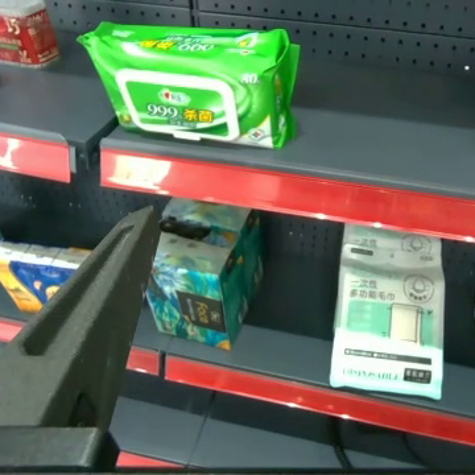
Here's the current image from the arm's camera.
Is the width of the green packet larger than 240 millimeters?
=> No
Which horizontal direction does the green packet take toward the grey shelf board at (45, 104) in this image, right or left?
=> Left
